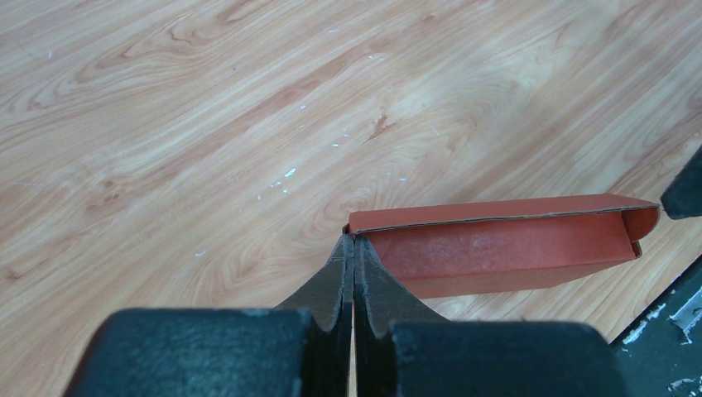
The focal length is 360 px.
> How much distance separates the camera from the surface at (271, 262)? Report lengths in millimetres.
The surface at (271, 262) lies at roughly 230 mm from the camera.
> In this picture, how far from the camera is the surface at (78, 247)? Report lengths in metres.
The surface at (78, 247) lies at roughly 0.23 m from the camera.
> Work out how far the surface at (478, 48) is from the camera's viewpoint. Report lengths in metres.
The surface at (478, 48) appears at a camera distance of 0.29 m.
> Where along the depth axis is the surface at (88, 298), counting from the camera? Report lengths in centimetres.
The distance between the lens and the surface at (88, 298) is 22 cm.
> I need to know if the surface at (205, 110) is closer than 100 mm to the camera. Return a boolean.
false
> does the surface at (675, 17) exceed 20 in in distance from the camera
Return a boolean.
false
